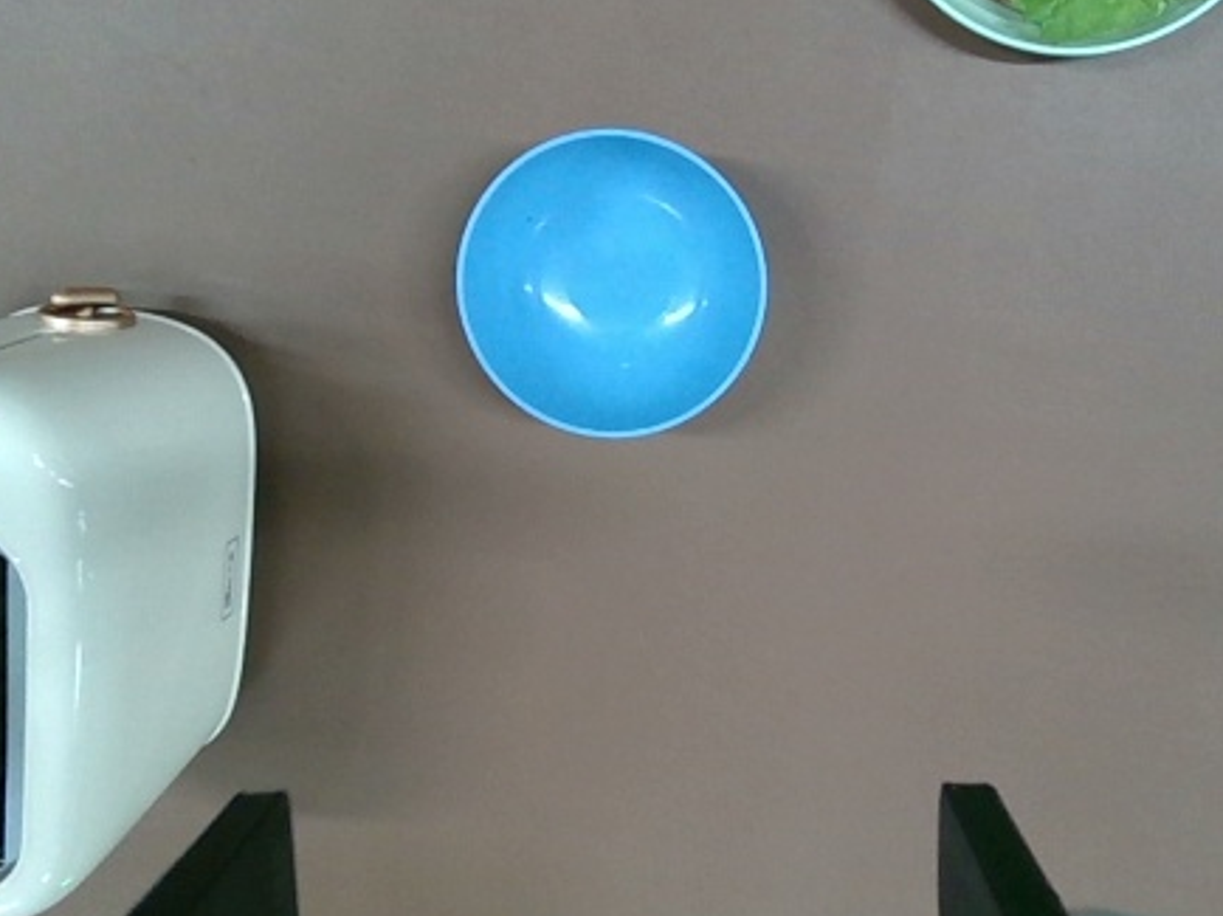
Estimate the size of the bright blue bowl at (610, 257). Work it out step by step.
Real span: about 13.4 cm
Edges: (457, 283), (765, 283)
Span in pixels = 765 - 457 = 308 px
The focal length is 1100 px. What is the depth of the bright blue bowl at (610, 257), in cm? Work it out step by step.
Distance from the camera = focal length * real span / span in pixels = 1100 * 13.4 / 308 = 47.9 cm
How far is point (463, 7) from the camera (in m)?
0.501
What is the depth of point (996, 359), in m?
0.536
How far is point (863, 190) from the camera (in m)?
0.519
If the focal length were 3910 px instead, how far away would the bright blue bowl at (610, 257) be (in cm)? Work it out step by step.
Distance from the camera = focal length * real span / span in pixels = 3910 * 13.4 / 308 = 170.1 cm
